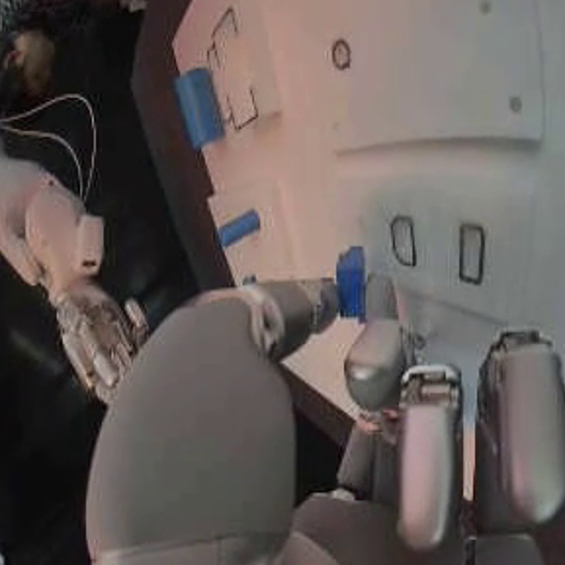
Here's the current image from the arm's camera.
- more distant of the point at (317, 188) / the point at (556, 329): the point at (317, 188)
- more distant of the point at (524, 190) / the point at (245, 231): the point at (245, 231)
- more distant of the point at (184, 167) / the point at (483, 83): the point at (184, 167)
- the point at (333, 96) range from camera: 13.1 cm
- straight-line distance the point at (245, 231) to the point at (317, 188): 8.1 cm
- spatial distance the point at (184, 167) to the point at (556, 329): 45.7 cm
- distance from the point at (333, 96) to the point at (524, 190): 10.0 cm
